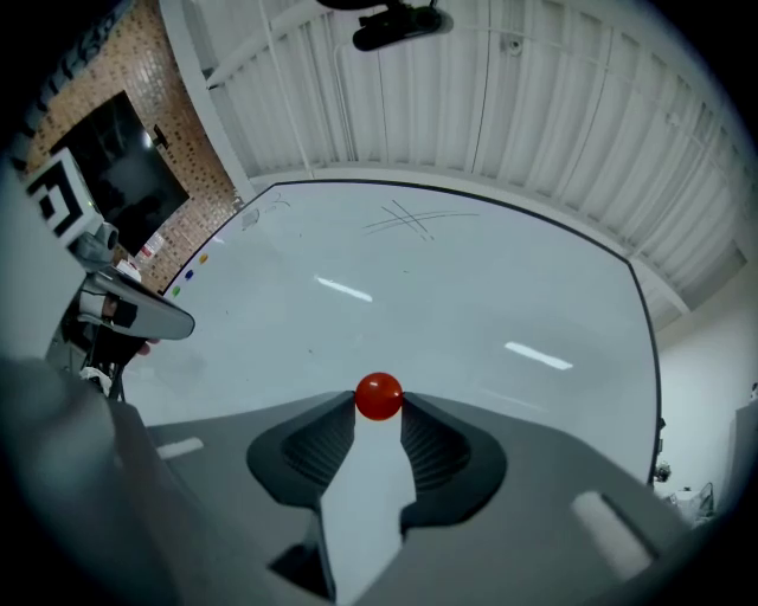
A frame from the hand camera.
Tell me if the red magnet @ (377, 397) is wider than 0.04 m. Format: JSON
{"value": false}

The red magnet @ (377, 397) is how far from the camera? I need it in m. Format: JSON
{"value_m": 0.083}

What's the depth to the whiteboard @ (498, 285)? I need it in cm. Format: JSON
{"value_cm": 29.4}

